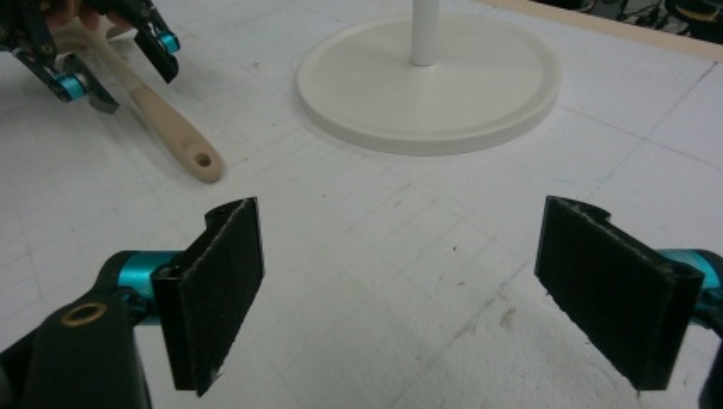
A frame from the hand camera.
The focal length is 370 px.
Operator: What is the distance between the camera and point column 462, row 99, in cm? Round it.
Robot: roughly 26 centimeters
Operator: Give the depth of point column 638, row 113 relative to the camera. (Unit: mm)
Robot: roughly 249 millimeters
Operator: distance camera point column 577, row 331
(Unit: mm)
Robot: roughly 154 millimeters
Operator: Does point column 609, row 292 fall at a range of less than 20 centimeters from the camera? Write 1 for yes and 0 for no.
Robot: 1
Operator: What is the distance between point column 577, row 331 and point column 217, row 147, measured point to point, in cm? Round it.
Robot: roughly 24 centimeters
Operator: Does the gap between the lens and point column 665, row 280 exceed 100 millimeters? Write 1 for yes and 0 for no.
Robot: 0
